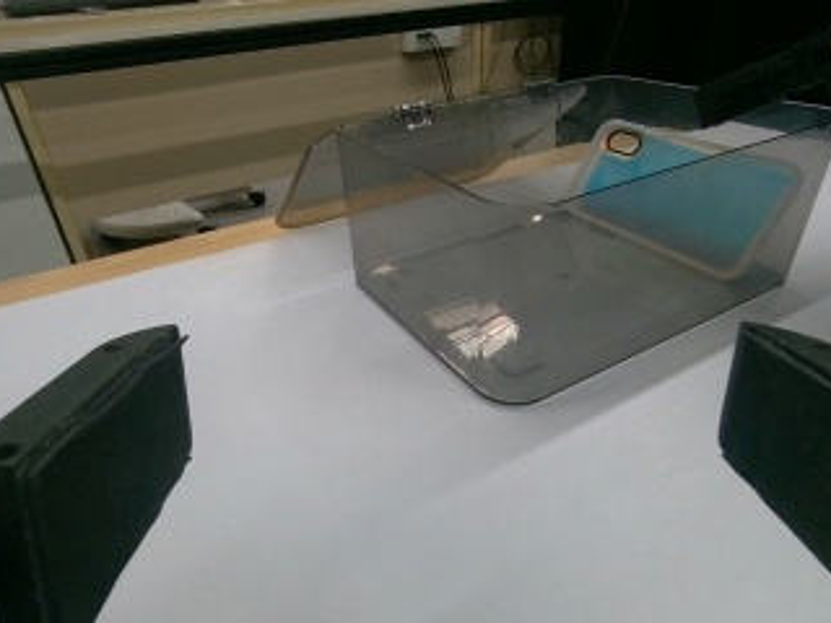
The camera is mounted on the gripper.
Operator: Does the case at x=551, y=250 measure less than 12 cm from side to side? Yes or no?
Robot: no
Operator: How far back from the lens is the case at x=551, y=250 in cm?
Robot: 21.7 cm
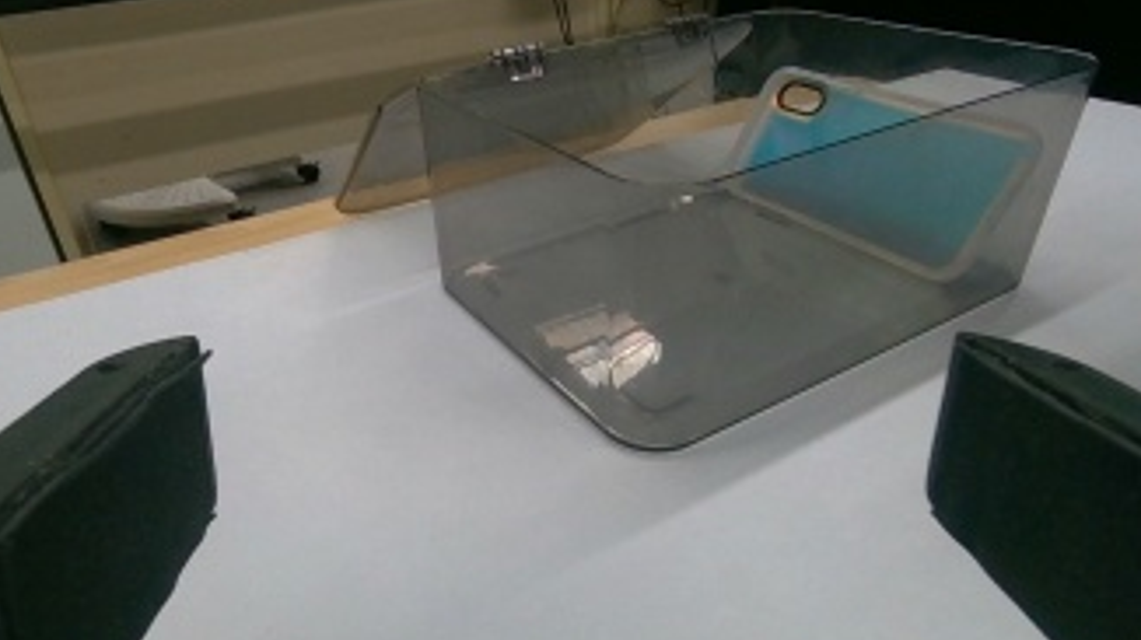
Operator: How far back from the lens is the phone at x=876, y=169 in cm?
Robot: 24.1 cm
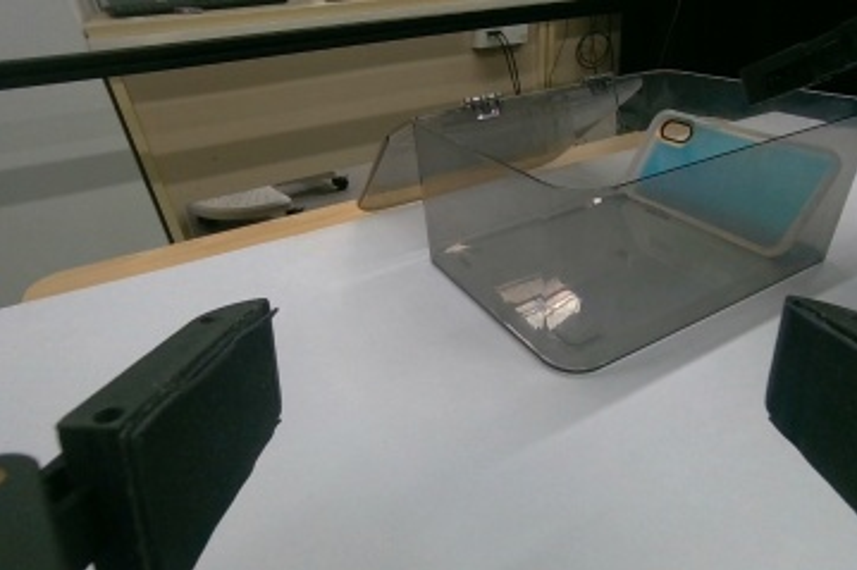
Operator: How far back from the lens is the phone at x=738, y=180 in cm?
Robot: 24.6 cm
